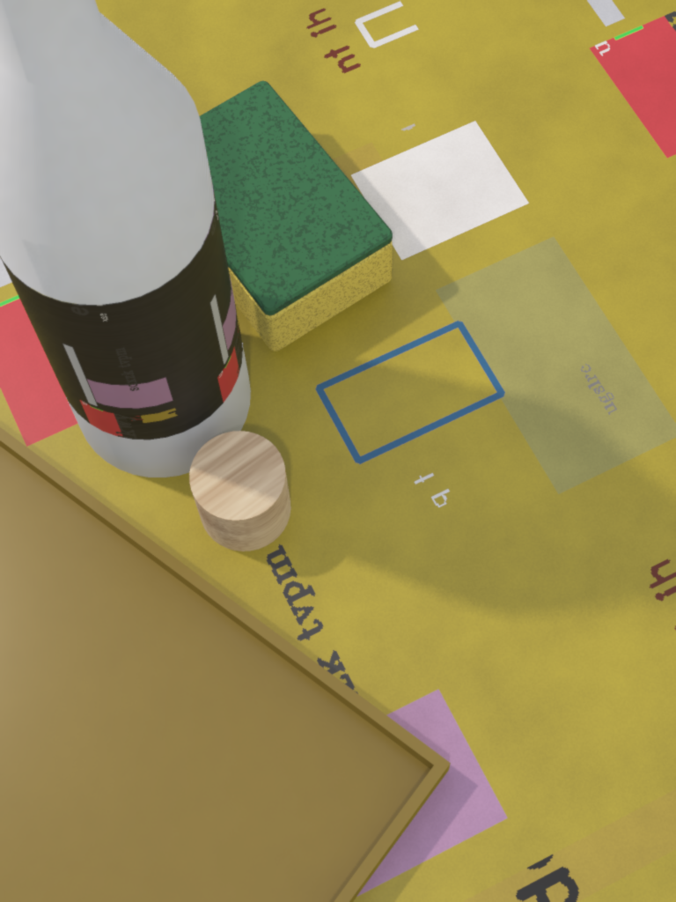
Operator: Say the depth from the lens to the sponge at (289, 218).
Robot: I'd say 24.2 inches.
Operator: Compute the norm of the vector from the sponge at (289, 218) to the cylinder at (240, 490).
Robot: I'd say 4.9 inches.
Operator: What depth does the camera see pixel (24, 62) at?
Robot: Depth: 15.5 inches.
